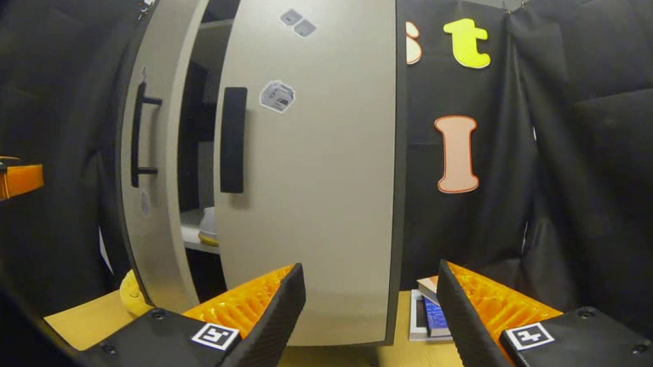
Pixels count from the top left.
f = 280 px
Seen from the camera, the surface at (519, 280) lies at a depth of 793 millimetres.
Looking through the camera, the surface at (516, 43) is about 766 millimetres away.
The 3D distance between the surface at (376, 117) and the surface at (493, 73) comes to 840 millimetres.
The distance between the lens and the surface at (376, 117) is 333 millimetres.
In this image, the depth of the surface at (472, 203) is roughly 859 millimetres.
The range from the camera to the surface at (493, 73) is 820 millimetres.
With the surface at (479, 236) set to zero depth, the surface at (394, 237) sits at -500 millimetres.
